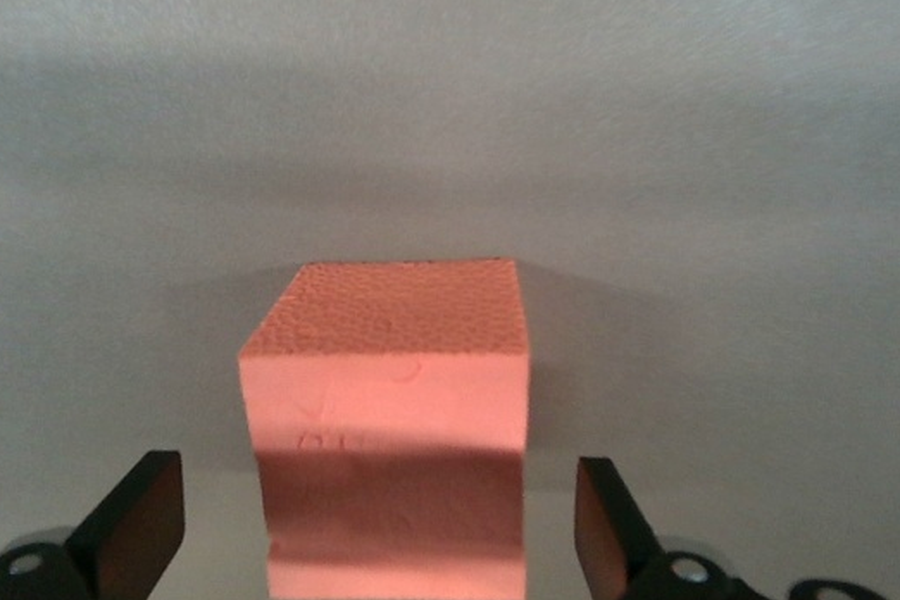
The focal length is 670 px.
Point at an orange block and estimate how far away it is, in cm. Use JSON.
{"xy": [385, 371], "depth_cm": 13.1}
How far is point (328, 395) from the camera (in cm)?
13.2
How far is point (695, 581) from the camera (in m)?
0.101
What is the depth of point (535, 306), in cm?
18.6
